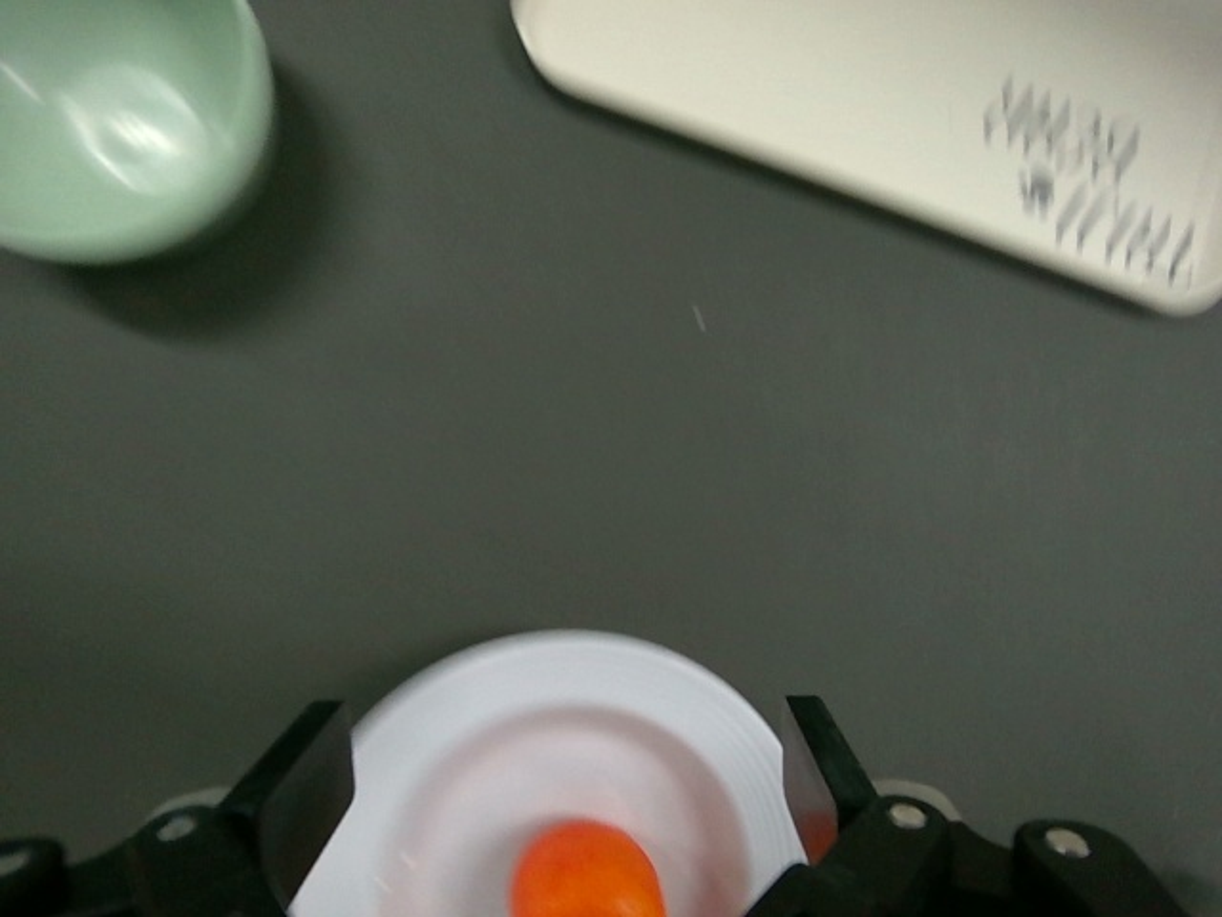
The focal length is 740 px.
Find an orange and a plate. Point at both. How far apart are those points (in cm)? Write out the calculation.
Orange: at (583, 868), depth: about 30.7 cm
Plate: at (531, 730), depth: about 32.5 cm
Difference across the image: about 5.6 cm
Depth difference = 32.5 - 30.7 = 1.8 cm
Total distance = sqrt(difference across the image^2 + depth difference^2) = sqrt(5.6^2 + 1.8^2) = 5.9 cm
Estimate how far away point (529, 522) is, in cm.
33.9
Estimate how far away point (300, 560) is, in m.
0.325
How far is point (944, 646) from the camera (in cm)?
36.2
